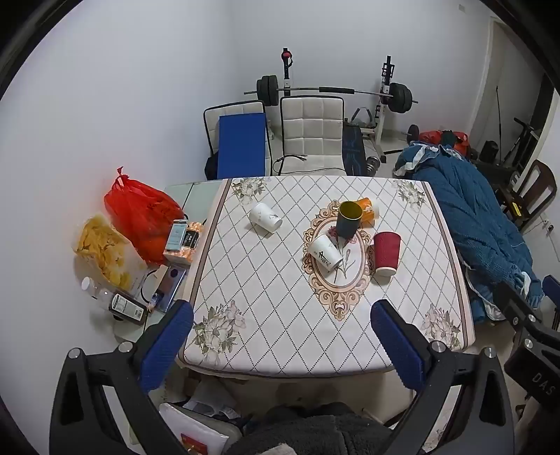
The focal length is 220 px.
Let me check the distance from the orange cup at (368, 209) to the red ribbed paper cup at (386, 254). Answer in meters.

I'd say 0.161 m.

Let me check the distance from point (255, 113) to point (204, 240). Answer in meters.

I'd say 0.924 m.

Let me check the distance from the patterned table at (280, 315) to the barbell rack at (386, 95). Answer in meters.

I'd say 2.148 m.

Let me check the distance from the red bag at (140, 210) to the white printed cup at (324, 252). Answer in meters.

I'd say 0.571 m.

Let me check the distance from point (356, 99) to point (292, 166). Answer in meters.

I'd say 1.422 m.

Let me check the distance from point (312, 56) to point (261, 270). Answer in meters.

I'd say 2.119 m.

